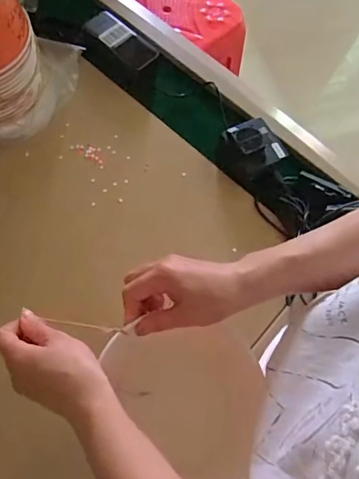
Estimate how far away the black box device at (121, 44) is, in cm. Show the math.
Endpoints: (89, 20), (150, 64)
Real span ≈ 12.2 cm
Apparent span = √((150 - 89)² + (64 - 20)²) = 75 px
Focal length ≈ 450 px
Depth = focal length × real span / apparent span = 450 × 12.2 / 75 = 73.2 cm
